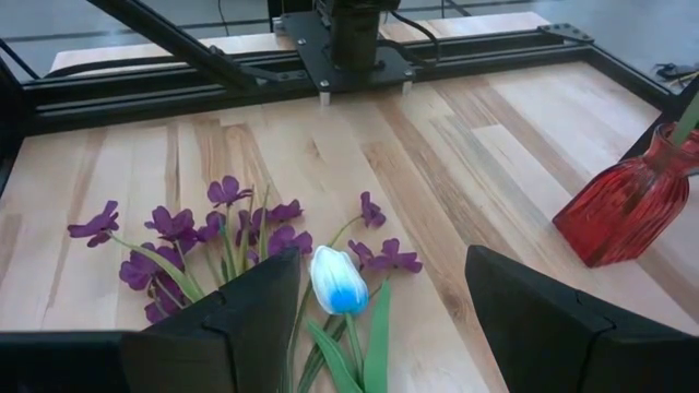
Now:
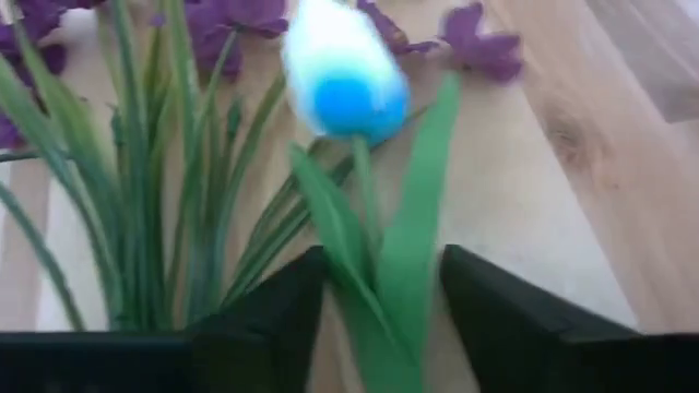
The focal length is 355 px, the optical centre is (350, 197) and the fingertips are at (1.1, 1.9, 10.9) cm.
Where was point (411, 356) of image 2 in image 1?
out of view
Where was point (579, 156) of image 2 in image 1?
[459, 312]
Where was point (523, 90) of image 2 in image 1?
[429, 276]
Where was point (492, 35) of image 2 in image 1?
[405, 253]
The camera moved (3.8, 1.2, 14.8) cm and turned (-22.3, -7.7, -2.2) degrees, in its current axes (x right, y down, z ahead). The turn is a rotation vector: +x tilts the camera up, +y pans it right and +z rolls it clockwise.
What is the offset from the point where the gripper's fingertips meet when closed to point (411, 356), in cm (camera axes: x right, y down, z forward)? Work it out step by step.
Match in image 1: out of view, so can't triangulate
Estimated depth ≈ 9.2 cm
Right of the camera = (x - centre x) · depth / focal length = (411 - 350) · 9.2 / 355 = 1.6 cm
Down from the camera = (y - centre y) · depth / focal length = (356 - 197) · 9.2 / 355 = 4.1 cm
Offset = (right, down, depth) - fingertips = (1.6, 4.1, 9.2) - (1.1, 1.9, 10.9) = (0.5, 2.2, -1.7) cm
Between the fingers? maybe
